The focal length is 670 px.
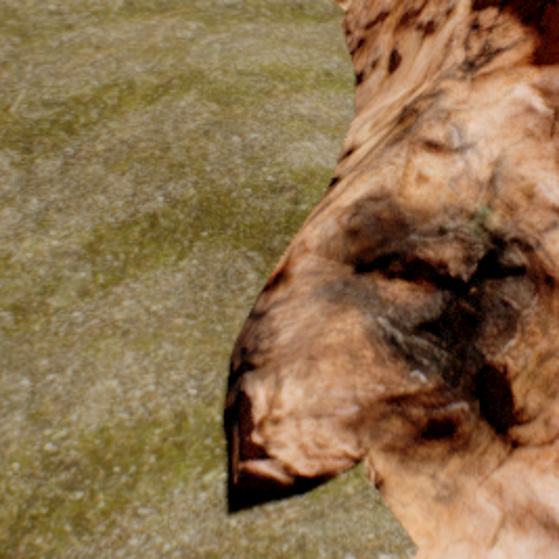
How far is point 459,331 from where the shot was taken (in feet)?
24.5

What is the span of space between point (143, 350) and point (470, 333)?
4.08 metres

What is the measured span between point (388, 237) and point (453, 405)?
2.09 metres

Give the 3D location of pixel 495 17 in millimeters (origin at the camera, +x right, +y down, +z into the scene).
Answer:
(2905, -3560, 8343)

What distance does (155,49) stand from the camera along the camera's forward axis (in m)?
12.6

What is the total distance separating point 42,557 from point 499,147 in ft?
21.1

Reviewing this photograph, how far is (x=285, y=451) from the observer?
24.6 ft

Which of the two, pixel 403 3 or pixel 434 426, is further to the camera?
pixel 403 3

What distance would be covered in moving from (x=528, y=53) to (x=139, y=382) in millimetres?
6232

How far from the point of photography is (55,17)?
1376 centimetres

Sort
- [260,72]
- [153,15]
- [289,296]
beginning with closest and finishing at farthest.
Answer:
[289,296] < [260,72] < [153,15]

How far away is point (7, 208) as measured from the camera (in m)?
11.1

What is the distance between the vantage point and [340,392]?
25.2ft

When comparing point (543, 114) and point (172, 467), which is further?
point (172, 467)

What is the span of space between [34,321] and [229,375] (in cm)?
272

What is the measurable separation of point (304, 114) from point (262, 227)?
2.36 meters

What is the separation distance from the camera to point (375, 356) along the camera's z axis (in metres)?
7.71

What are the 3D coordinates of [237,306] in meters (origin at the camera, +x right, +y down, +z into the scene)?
(-0.46, 0.29, 9.38)

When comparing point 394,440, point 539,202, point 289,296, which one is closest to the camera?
point 539,202

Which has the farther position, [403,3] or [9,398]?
[403,3]

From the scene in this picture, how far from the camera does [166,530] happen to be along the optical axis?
766 centimetres

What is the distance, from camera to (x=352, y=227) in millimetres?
8412

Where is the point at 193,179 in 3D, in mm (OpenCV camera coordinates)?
(-1189, -1552, 10382)
